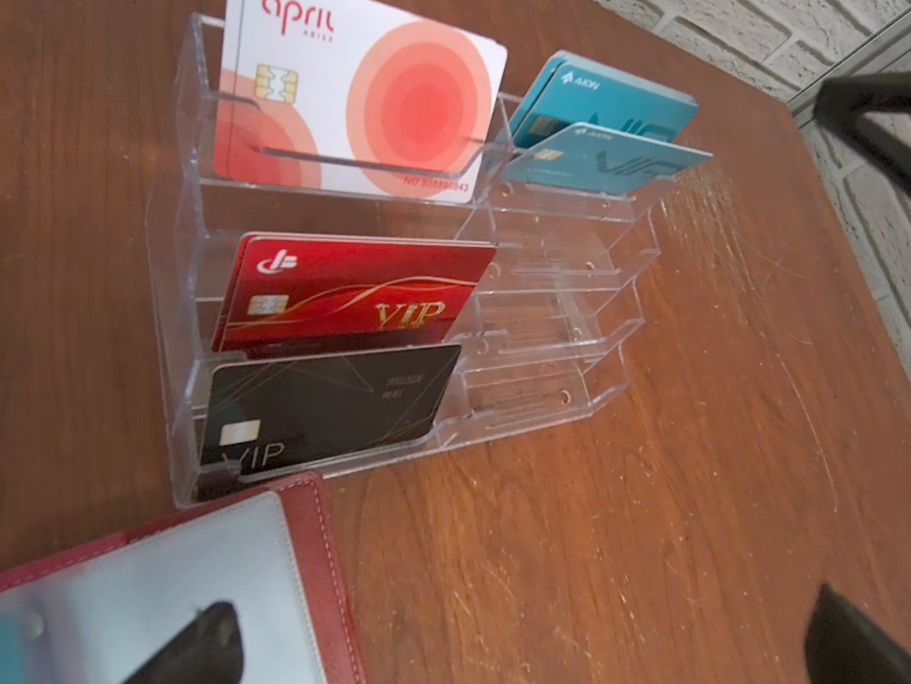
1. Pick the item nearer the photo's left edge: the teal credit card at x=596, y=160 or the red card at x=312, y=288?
The red card.
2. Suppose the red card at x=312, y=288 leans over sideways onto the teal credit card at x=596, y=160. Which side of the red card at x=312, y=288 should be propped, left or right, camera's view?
Right.
